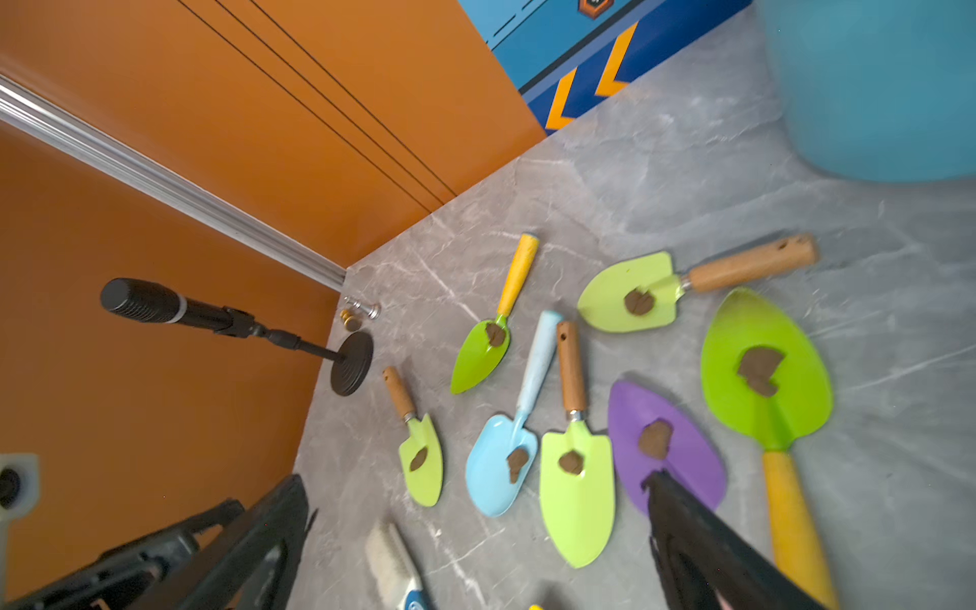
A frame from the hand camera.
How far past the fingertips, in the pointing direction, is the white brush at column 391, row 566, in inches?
5.9 inches.

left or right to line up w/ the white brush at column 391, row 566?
Left.

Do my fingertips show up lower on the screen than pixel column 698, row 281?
Yes.

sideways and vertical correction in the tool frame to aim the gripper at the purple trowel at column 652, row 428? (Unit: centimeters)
Right by 14.0 centimeters; down by 12.3 centimeters.

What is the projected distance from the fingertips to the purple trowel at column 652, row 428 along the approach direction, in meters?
0.141 meters.

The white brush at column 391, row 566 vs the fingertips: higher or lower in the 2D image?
Lower.

